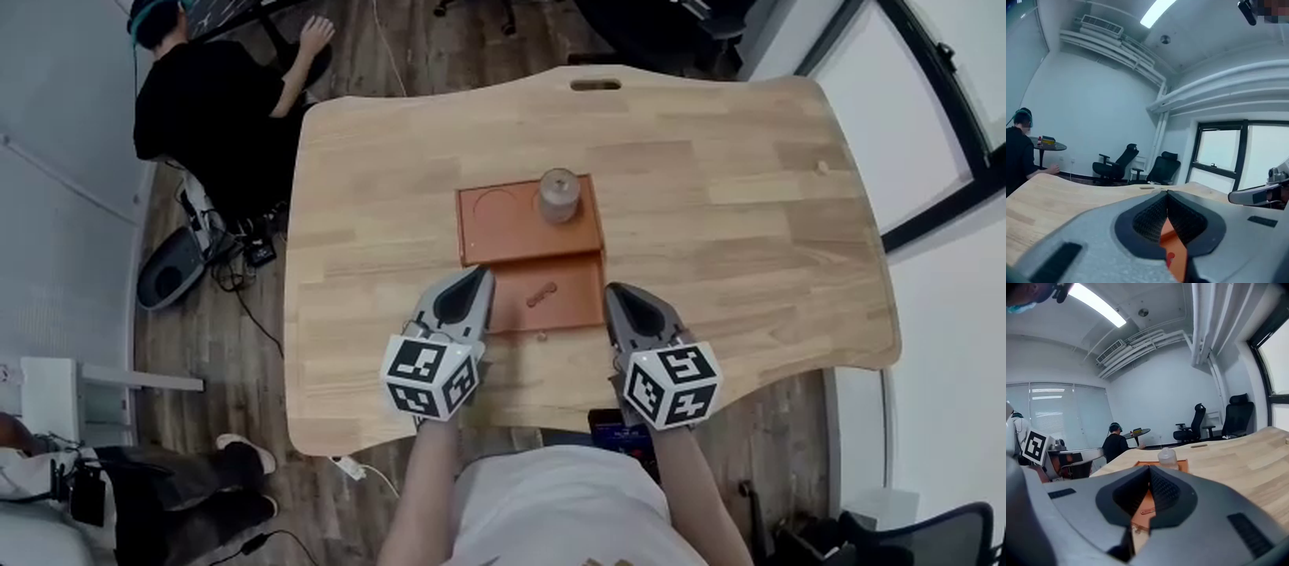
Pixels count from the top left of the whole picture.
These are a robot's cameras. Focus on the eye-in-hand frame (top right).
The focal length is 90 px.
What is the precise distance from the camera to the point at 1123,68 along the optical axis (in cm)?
200.3

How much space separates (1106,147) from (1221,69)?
2.821 metres

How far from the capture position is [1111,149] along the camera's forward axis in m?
2.008

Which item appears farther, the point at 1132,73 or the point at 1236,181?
the point at 1132,73

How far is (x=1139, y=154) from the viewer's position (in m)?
2.316

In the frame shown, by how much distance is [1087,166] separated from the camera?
70.35 inches

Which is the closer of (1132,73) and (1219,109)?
(1219,109)

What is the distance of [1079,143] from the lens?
5.572 ft

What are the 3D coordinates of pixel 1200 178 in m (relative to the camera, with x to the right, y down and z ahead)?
(0.985, 0.711, 1.468)

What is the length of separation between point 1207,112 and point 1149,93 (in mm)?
1640

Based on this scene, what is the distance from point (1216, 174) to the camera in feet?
3.987

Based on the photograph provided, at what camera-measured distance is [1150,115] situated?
7.983 ft

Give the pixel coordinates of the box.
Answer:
[1171, 237]

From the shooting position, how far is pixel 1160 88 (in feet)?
6.628

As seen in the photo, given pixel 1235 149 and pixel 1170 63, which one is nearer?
pixel 1235 149

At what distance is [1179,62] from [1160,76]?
709 millimetres

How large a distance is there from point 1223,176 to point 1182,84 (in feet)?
7.568

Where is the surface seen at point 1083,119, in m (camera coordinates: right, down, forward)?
(-1.301, -0.448, 1.709)
